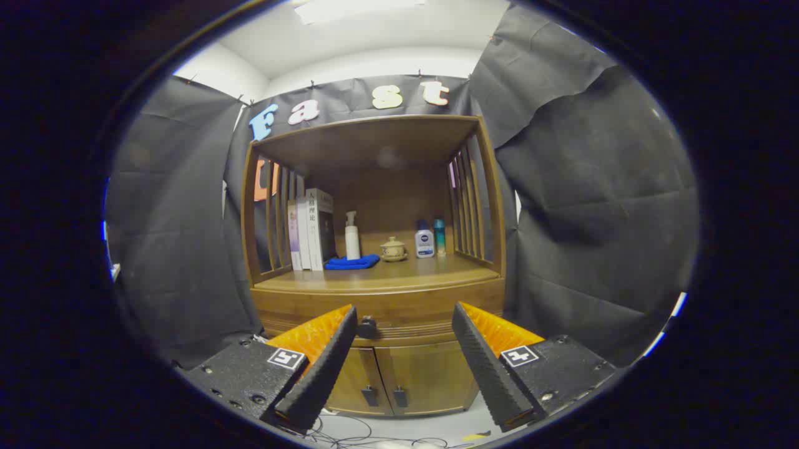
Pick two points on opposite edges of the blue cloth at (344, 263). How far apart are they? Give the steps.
Actual size ≈ 16.4 cm
Opposite edges: (324, 266), (378, 260)
Size in pixels = √((378 − 324)² + (266 − 260)²) = 54 px
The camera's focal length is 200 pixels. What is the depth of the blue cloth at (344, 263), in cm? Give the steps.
Distance = focal length × actual size ÷ size in pixels = 200 × 16.4 ÷ 54 = 60.7 cm
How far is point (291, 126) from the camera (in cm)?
101.3
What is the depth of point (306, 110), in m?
1.029
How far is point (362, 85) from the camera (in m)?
1.098
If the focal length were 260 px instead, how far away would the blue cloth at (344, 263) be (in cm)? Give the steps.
Distance = focal length × actual size ÷ size in pixels = 260 × 16.4 ÷ 54 = 79.0 cm
